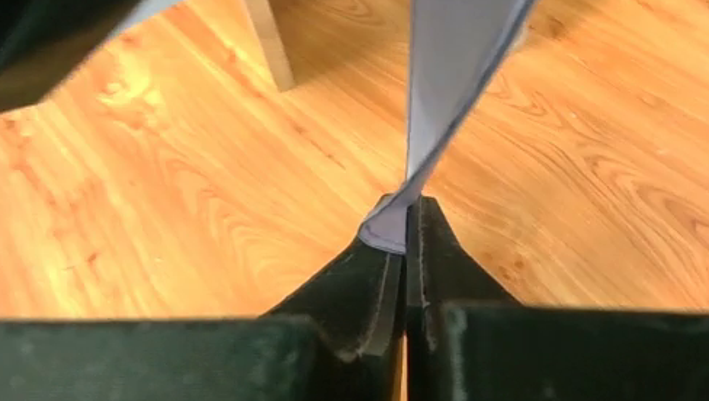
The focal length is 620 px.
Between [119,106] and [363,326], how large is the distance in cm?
48.6

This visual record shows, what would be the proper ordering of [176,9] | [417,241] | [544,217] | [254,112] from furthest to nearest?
[176,9] > [254,112] > [544,217] > [417,241]

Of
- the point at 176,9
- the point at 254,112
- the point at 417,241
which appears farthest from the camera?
the point at 176,9

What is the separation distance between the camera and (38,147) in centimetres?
50.0

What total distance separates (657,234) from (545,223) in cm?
6.6

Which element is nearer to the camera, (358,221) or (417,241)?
(417,241)

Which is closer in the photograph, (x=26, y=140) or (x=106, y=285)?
(x=106, y=285)

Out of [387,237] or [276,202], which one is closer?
[387,237]

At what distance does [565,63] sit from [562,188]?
12.1 centimetres

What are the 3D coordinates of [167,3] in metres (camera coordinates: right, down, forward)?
(-0.180, -0.192, 0.604)

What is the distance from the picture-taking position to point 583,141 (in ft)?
1.354

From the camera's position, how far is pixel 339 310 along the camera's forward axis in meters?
0.084

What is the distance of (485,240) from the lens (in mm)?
382

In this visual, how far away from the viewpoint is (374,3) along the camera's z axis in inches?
21.32

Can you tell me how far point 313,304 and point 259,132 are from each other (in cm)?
39.4

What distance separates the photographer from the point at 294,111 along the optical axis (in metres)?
0.476

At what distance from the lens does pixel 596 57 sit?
458mm

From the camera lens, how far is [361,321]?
0.079 metres

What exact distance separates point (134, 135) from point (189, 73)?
0.240ft

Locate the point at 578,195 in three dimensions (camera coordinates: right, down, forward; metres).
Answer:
(0.144, -0.003, 0.388)

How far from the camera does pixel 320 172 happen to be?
436mm

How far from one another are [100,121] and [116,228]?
11.4cm

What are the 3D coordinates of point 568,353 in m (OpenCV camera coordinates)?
(0.012, 0.008, 0.034)
